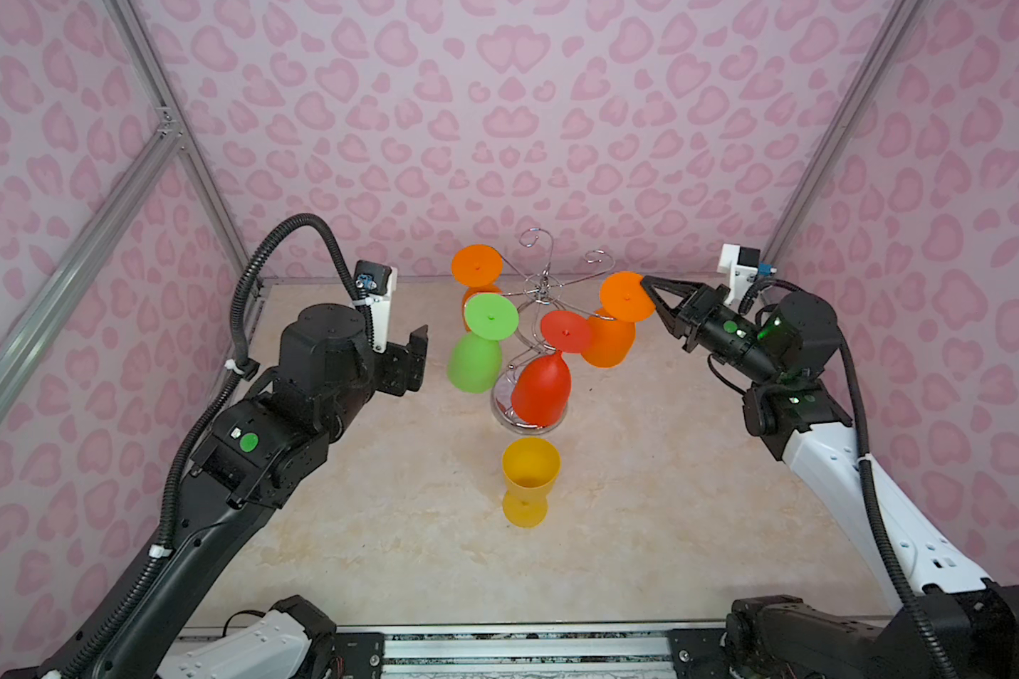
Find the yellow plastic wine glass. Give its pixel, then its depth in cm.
(530, 471), 85.0 cm
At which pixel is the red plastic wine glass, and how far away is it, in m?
(540, 393), 0.771 m
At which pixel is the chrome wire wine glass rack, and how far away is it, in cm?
(542, 295), 77.4 cm
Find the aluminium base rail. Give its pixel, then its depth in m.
(364, 672), 0.738 m
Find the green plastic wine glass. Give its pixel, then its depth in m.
(473, 357), 0.794 m
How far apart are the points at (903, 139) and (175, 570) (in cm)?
113.0
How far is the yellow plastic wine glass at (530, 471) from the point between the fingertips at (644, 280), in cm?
35.2
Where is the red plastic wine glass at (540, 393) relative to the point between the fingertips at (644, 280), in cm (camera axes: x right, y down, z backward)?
-13.5, 15.9, -5.3
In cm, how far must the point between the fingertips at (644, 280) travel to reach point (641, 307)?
4.1
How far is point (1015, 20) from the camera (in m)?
0.683
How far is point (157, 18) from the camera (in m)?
0.834
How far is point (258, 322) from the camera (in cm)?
117.7
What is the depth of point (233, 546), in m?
0.424
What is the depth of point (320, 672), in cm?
67.6
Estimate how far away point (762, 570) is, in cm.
83.4
